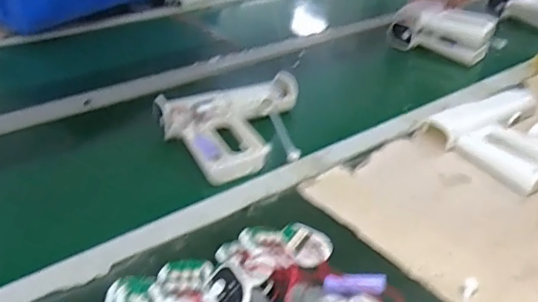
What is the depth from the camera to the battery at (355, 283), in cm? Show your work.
Edges: (322, 284), (387, 284)
Actual size parallel to the image plane ≈ 5.5 cm
Apparent size = 387 - 322 = 65 px
Focal length ≈ 500 px
Distance = focal length * actual size / apparent size = 500 * 5.5 / 65 = 42.3 cm
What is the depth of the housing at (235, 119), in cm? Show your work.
Edges: (159, 123), (298, 96)
Actual size parallel to the image plane ≈ 19.8 cm
Apparent size = sqrt((298 - 159)^2 + (123 - 96)^2) = 142 px
Distance = focal length * actual size / apparent size = 500 * 19.8 / 142 = 69.7 cm
